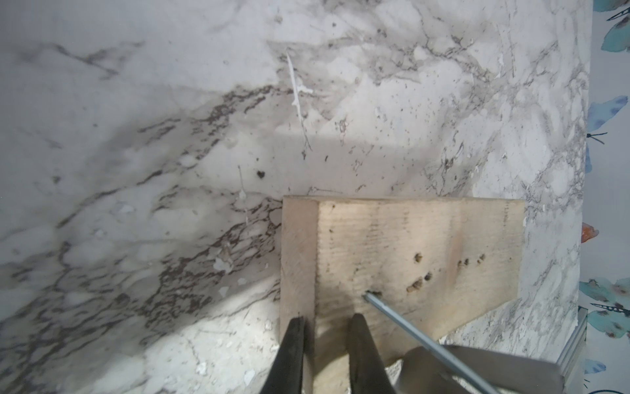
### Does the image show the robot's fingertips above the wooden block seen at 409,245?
no

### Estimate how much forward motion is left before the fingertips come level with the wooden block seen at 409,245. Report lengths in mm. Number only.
16

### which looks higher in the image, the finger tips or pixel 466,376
the finger tips

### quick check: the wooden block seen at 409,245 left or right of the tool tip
right

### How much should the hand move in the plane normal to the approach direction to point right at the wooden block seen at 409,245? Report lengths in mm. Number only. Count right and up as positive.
40, 28

